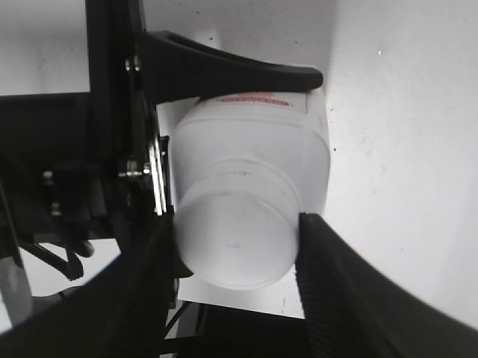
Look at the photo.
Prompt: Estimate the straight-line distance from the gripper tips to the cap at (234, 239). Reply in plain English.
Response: The gap from the gripper tips to the cap at (234, 239) is around 1.7 cm.

